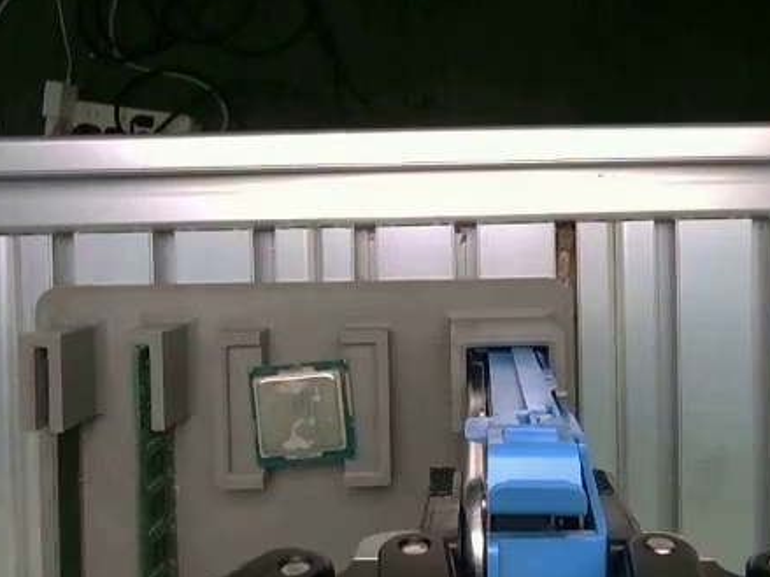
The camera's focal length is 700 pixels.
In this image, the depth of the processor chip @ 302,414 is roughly 25.6 centimetres.
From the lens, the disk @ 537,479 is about 12.4 centimetres away.
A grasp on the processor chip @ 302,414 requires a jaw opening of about 3.6 centimetres.
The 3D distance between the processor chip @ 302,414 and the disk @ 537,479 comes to 15.5 centimetres.
